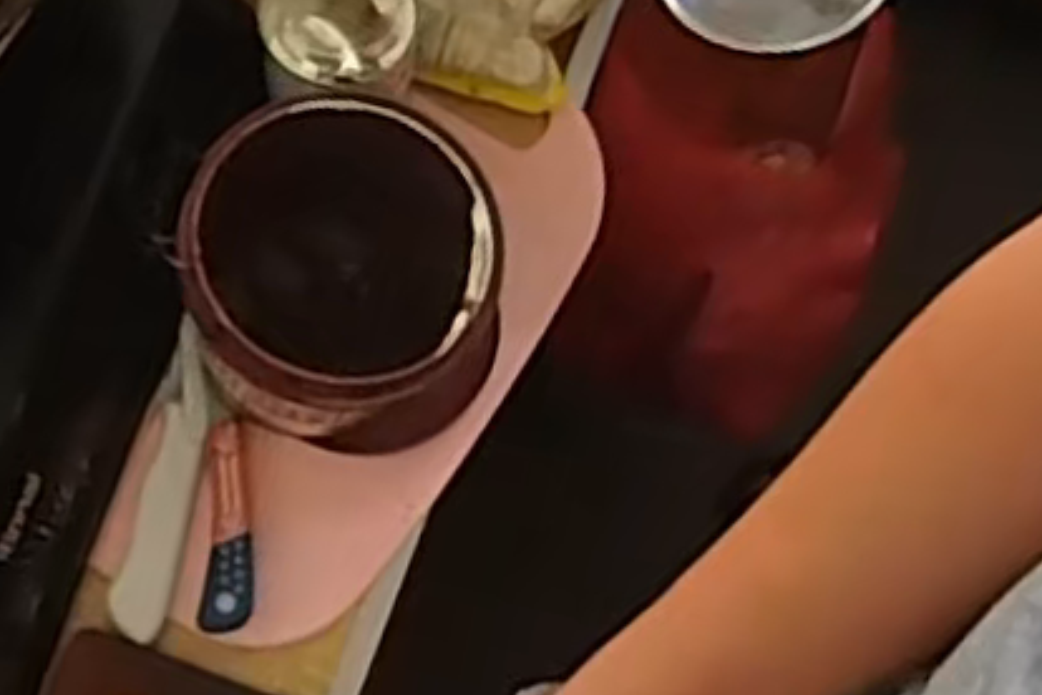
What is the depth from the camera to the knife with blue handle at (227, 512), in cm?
72.4
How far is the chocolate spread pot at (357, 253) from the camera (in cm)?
69.8
